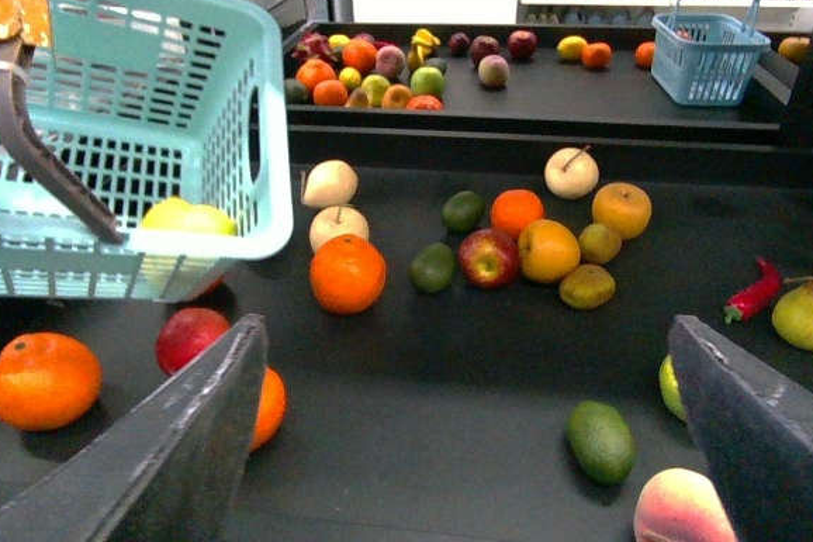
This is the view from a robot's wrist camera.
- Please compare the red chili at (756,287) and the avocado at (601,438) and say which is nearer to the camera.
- The avocado.
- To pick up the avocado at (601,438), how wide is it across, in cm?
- Approx. 5.9 cm.
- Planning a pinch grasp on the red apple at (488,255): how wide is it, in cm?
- Approx. 7.8 cm.
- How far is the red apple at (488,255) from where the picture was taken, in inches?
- Approx. 28.8 in.
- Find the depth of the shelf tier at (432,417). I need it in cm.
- Approx. 58.1 cm.
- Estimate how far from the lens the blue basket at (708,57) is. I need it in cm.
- Approx. 134.0 cm.
